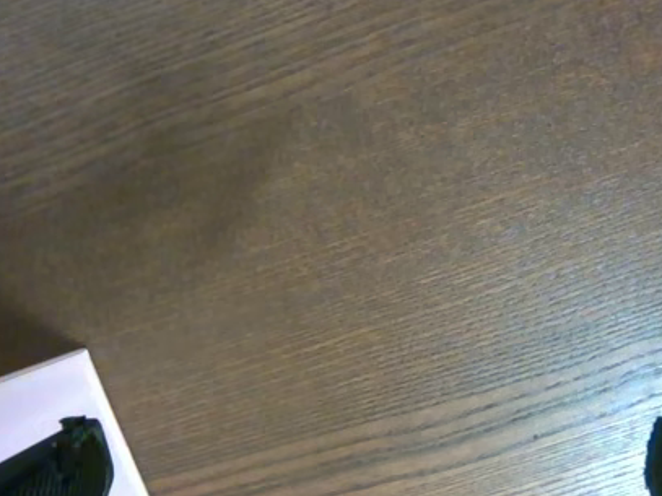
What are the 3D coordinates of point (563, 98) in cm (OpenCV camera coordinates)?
(9.7, -6.2, 21.5)

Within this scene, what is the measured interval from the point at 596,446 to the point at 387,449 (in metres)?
0.089

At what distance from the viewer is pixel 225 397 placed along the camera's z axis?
0.234 m

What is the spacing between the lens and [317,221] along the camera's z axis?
0.227 meters

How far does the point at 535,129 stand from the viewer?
21.6cm

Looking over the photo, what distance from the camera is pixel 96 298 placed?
239 mm

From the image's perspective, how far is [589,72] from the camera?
21.3cm

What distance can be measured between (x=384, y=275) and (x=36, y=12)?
0.191 metres

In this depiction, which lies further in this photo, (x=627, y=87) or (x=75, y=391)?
(x=75, y=391)

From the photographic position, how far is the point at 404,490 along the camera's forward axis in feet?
0.740

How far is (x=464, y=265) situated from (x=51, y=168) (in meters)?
0.186

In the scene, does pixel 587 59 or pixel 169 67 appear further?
pixel 169 67

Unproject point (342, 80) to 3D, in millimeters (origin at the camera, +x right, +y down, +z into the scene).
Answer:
(5, -71, 225)

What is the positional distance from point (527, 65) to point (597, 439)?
161 millimetres

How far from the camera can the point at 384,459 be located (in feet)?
0.742

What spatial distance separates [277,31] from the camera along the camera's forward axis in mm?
228

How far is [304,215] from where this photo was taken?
0.228 m

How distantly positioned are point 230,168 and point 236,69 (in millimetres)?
43

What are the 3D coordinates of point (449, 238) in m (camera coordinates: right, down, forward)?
(0.051, -0.004, 0.221)

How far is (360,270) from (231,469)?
10.5 cm
